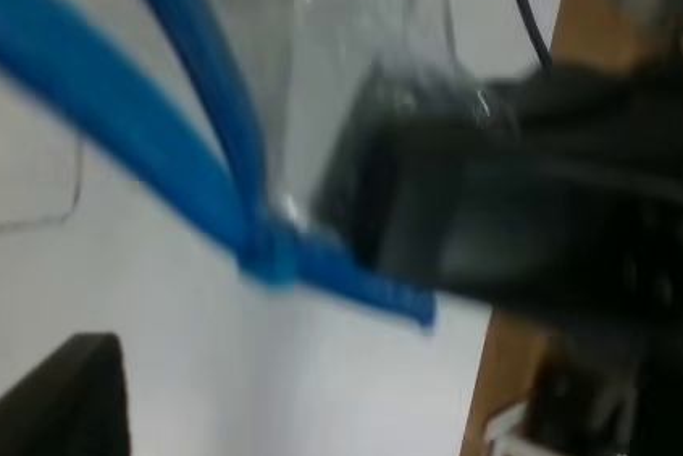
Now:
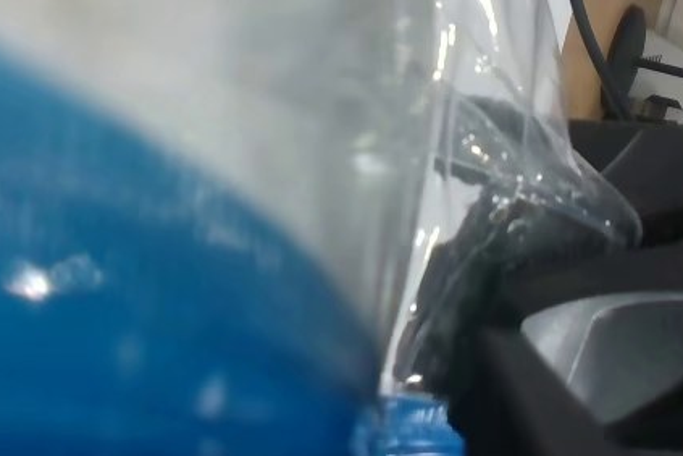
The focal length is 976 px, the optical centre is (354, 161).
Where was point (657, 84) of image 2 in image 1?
hidden
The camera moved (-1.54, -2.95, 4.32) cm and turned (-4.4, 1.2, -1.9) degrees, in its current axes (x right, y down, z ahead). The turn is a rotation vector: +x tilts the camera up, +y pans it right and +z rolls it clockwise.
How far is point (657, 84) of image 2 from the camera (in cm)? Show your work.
Same point in image 1: hidden, so can't triangulate
Depth ≈ 278.7 cm
